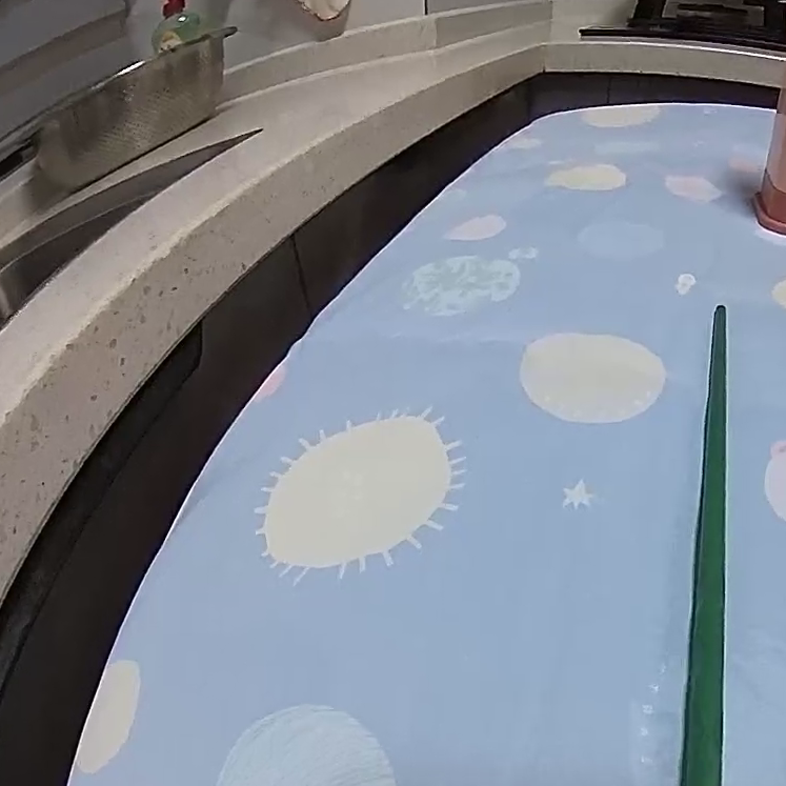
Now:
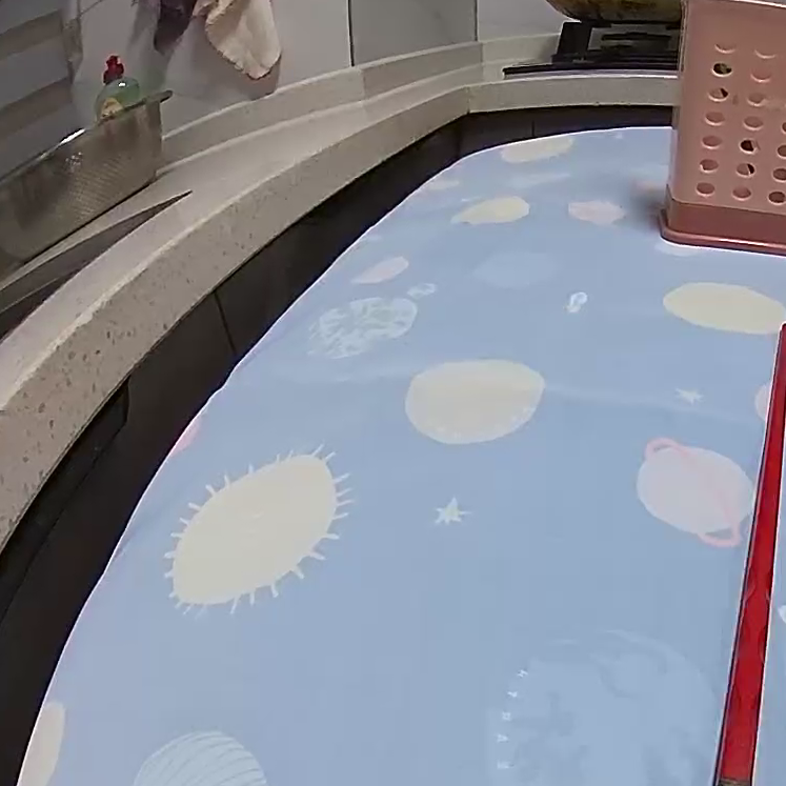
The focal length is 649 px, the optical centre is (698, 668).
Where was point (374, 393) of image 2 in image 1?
[481, 358]
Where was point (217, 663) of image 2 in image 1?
[323, 632]
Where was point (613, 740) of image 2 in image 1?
[753, 739]
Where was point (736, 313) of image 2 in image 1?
out of view
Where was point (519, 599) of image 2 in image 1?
[655, 591]
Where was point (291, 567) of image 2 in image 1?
[405, 536]
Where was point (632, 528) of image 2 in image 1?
[762, 529]
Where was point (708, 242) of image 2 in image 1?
out of view
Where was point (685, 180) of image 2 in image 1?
out of view
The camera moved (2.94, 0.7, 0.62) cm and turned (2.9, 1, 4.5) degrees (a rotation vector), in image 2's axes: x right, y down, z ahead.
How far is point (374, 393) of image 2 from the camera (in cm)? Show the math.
Same point in image 1: (481, 358)
Lens distortion: too large to triangulate
Depth ~ 19.8 cm
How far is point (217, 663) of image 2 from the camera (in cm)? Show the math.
Same point in image 1: (323, 632)
Lens distortion: too large to triangulate
Depth ~ 13.7 cm
